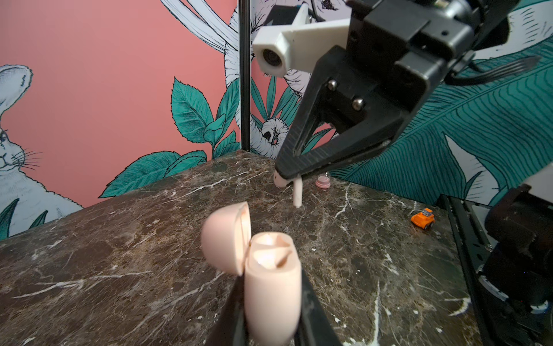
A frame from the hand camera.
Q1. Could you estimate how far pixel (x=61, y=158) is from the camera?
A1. 428 mm

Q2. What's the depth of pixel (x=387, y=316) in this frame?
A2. 265 mm

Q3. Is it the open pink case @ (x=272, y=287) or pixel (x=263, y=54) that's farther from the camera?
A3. pixel (x=263, y=54)

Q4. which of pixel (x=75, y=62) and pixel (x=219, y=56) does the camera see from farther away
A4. pixel (x=219, y=56)

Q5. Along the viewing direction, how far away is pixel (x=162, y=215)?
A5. 433 mm

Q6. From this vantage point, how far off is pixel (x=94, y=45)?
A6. 435 mm

